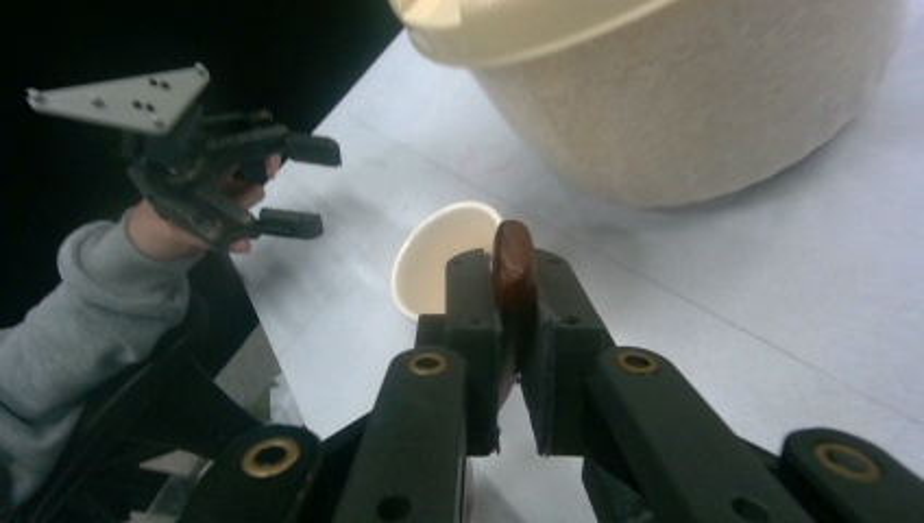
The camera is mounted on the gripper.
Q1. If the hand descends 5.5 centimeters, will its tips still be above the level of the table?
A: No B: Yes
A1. B

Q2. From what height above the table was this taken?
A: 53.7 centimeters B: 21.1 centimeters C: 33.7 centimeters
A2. B

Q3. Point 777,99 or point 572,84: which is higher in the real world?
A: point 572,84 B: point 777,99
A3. A

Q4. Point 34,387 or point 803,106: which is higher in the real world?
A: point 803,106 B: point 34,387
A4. B

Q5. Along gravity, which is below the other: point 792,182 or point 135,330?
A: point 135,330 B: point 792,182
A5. B

